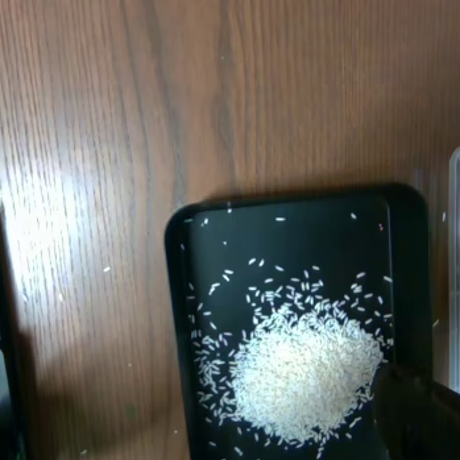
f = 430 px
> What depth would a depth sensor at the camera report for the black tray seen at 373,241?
About 0.343 m
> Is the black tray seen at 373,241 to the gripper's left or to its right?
Right
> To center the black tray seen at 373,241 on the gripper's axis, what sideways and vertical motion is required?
0.157 m right / 0.082 m down
